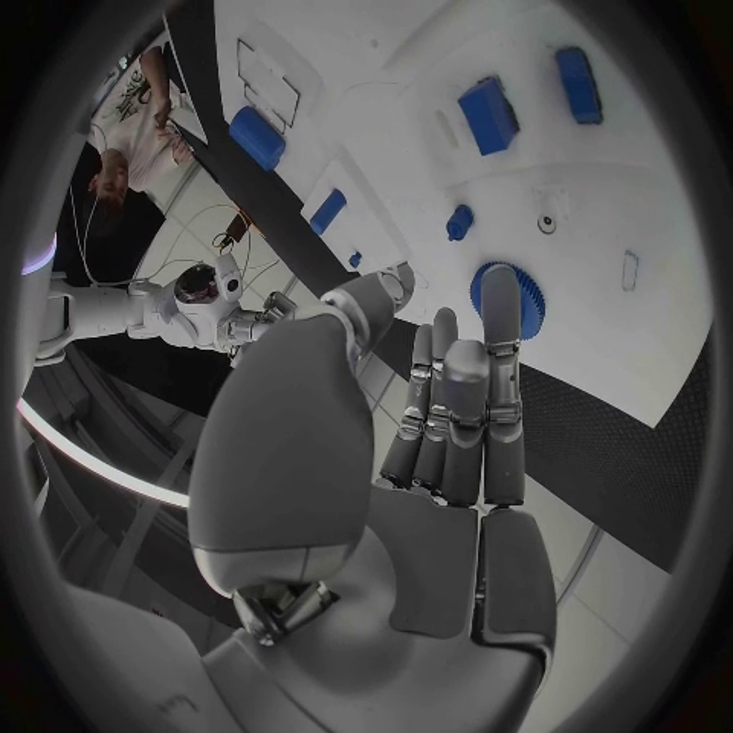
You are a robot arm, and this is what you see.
how far is the spot at pixel (544, 228) from the blue gear at (530, 304) in real life
Answer in cm.
They're about 4.0 cm apart.
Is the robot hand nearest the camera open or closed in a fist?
It's open, with the thumb held apart from the fingers.
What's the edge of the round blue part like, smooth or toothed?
Its edge is toothed all the way around, like a gear.
Work out how far the spot at pixel (544, 228) is from the camera's viewpoint. Answer in cm.
Depth: 7.5 cm.
Is it the spot at pixel (310, 176) or the blue gear at (530, 304) that's closer to the camera?
The closer one is the blue gear at (530, 304).
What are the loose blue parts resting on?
They're on a white surface.
Guess how far the spot at pixel (521, 180) is from the lens. Answer in cm.
The depth is 6.7 cm.
